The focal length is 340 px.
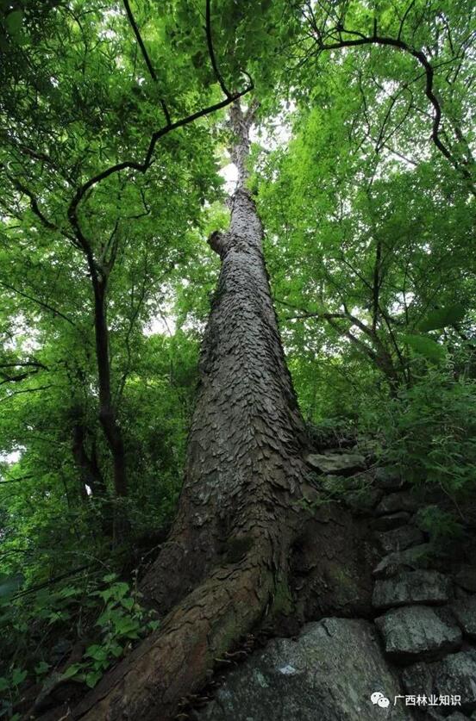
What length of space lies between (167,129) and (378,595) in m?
3.12

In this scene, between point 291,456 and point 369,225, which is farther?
point 369,225

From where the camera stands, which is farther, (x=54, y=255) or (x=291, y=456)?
(x=54, y=255)

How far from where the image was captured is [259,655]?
144cm

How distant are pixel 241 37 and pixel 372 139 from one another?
3880 mm

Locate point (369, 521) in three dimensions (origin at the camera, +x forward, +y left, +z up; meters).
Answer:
(2.08, -0.80, -0.99)

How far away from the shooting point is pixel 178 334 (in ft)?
19.6

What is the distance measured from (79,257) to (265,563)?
5188mm

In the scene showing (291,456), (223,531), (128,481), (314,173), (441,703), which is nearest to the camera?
(441,703)

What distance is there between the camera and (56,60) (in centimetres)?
247

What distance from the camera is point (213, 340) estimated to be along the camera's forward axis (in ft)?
10.8

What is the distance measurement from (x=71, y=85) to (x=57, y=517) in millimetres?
3457

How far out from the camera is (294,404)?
9.24 feet

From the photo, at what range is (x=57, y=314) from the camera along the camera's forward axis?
5080mm

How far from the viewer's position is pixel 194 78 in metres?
2.70

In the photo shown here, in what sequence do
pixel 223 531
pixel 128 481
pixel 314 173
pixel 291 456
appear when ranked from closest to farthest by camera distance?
1. pixel 223 531
2. pixel 291 456
3. pixel 128 481
4. pixel 314 173

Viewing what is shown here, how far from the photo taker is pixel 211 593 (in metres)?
1.51

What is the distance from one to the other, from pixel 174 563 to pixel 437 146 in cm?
561

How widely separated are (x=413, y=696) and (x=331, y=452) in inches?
58.4

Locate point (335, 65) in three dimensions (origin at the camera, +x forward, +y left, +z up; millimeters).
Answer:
(5512, -1585, 4783)

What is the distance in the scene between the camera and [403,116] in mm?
5363

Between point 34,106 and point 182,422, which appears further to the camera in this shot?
point 182,422

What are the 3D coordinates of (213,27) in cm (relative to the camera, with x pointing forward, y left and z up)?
(228, 17, 224)
